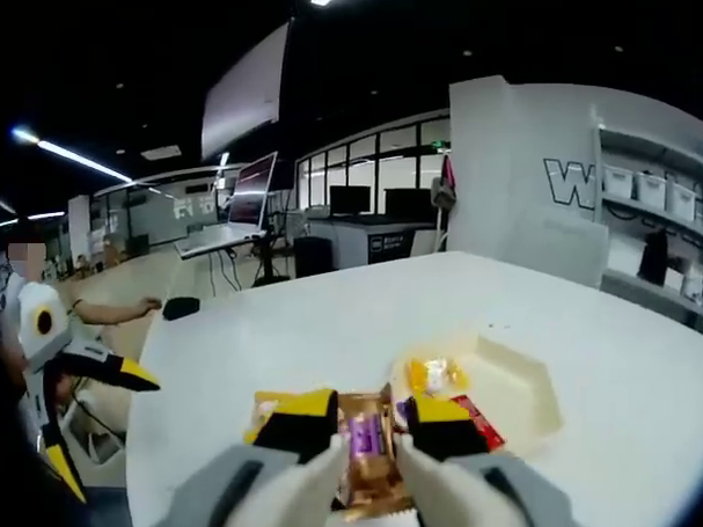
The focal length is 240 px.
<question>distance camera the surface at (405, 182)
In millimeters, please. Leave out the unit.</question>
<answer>3762</answer>
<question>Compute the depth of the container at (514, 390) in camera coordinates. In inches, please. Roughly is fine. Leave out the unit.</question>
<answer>9</answer>
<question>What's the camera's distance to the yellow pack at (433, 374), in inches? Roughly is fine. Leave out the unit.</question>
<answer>10</answer>
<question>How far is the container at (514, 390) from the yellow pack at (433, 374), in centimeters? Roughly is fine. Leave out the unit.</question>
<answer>11</answer>
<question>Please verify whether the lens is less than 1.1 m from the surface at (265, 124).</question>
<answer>Yes.</answer>
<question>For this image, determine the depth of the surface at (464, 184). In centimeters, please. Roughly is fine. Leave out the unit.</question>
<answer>228</answer>
